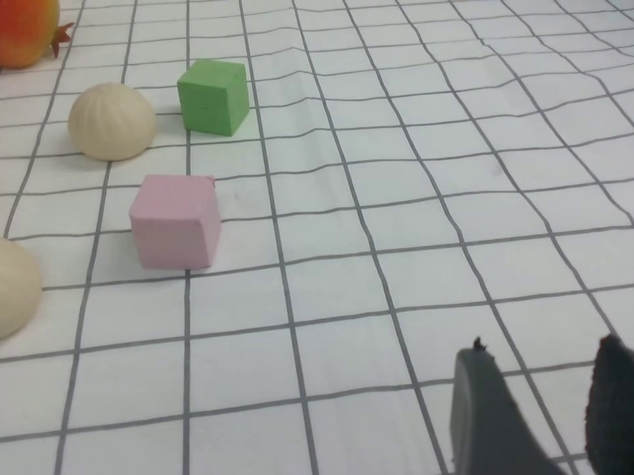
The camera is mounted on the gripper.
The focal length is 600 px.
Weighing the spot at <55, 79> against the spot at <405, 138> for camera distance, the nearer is the spot at <405, 138>.
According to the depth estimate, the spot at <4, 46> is 17.2 inches from the camera.
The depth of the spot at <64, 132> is 15.7 inches.
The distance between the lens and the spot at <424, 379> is 10.0 inches.
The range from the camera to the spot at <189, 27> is 20.2 inches.
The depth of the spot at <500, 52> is 18.7 inches.
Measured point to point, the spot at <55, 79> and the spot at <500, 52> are 13.4 inches apart.
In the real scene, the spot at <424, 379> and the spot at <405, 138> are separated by 7.3 inches, point to point.
